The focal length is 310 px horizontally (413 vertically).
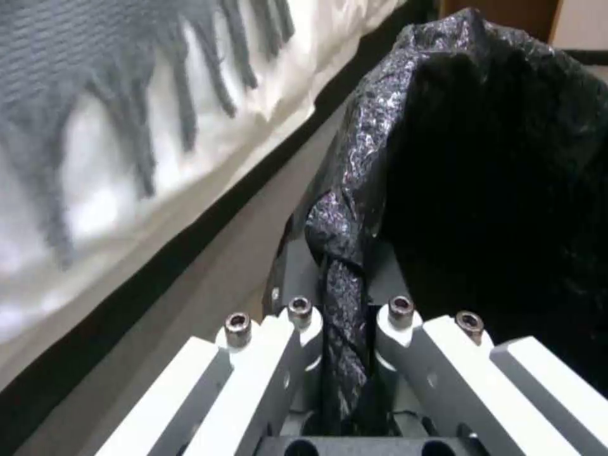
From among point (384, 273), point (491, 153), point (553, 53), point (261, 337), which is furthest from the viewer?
point (491, 153)

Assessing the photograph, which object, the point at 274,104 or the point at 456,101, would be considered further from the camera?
the point at 274,104

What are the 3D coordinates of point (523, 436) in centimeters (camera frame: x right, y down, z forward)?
(4.1, 2.9, 5.7)

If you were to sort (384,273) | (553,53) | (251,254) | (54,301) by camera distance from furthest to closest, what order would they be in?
(251,254), (54,301), (553,53), (384,273)

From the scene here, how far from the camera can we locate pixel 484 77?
139 mm

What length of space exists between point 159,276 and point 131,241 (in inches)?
4.52

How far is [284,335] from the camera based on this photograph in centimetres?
8.5

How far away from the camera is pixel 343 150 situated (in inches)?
4.64

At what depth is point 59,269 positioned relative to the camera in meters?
0.263

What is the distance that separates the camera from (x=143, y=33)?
0.293m

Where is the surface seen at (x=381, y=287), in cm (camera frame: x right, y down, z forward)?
(2.6, 1.4, 10.5)

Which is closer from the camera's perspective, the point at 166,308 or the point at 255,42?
the point at 255,42

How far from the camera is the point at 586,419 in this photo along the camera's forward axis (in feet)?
0.198

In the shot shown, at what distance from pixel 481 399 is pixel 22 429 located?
431mm

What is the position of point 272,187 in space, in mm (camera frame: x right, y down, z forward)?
(-67, -66, 632)

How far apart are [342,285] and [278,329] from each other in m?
0.025

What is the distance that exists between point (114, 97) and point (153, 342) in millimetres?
336

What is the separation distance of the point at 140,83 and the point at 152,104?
0.017 m

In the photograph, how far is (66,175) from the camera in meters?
0.256

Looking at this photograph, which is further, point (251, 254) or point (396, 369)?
point (251, 254)

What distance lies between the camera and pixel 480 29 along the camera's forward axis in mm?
136

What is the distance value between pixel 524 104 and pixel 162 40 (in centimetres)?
31.1

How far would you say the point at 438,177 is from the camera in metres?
0.170
